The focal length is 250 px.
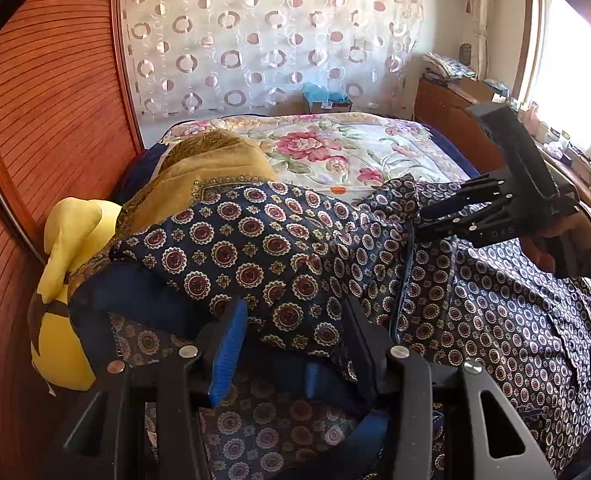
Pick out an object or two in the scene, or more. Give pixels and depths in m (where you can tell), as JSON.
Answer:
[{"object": "gold pillow", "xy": [206, 175], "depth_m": 0.192}, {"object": "floral quilt", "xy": [341, 152], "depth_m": 0.928}, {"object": "yellow plush toy", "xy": [62, 280]}]

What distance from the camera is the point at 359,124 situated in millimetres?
1132

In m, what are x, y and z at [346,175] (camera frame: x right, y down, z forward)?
(0.168, -0.213, 0.814)

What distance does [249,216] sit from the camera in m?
0.15

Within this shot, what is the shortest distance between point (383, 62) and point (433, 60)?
41.4 centimetres

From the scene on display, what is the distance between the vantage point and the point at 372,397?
0.206 feet

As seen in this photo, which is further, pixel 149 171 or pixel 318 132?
pixel 318 132

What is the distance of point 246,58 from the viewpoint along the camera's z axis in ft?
4.58

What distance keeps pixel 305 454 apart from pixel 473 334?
0.18m

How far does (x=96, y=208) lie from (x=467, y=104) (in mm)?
1985

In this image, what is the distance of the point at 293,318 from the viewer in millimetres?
124

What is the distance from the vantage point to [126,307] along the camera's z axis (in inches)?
4.90

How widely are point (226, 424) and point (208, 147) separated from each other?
26.6cm

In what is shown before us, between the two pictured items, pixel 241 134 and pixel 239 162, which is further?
pixel 241 134

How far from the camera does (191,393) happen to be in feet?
0.20

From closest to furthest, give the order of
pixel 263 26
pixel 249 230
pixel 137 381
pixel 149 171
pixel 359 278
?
1. pixel 137 381
2. pixel 249 230
3. pixel 359 278
4. pixel 149 171
5. pixel 263 26

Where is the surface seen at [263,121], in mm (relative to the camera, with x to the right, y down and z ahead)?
(-151, -565, 1112)

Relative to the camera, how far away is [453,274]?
0.21 meters
